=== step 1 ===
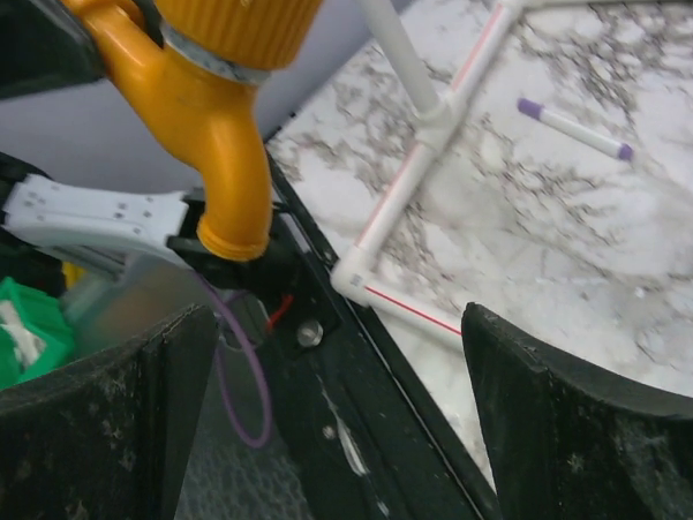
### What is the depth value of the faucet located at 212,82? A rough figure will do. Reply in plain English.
11 cm, roughly.

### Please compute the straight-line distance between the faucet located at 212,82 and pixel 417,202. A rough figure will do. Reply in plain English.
38 cm

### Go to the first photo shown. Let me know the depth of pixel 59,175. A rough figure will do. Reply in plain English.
Estimated at 63 cm.

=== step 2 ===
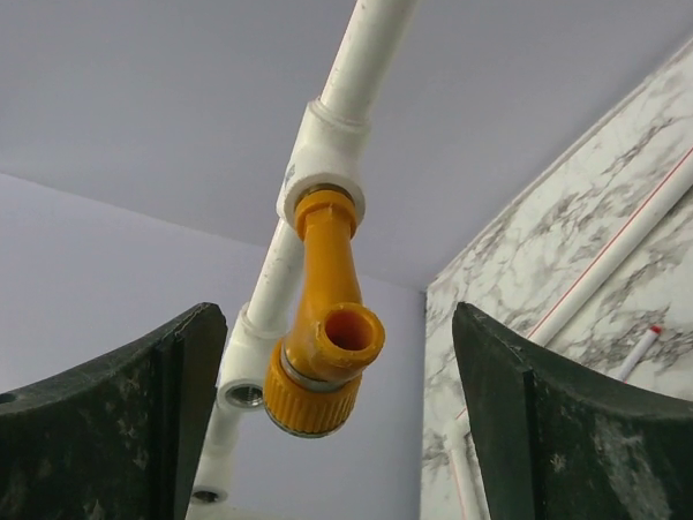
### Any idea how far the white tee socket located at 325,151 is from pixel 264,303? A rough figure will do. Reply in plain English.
Just about 11 cm.

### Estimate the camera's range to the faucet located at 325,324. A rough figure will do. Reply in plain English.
The depth is 14 cm.

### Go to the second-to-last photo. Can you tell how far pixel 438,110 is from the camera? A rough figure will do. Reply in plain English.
Estimated at 45 cm.

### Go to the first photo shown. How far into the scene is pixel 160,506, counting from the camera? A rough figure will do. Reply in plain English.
11 cm, roughly.

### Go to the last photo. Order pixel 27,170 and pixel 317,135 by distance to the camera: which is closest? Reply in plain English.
That's pixel 317,135.

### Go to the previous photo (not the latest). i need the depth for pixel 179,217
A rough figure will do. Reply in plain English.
Roughly 42 cm.

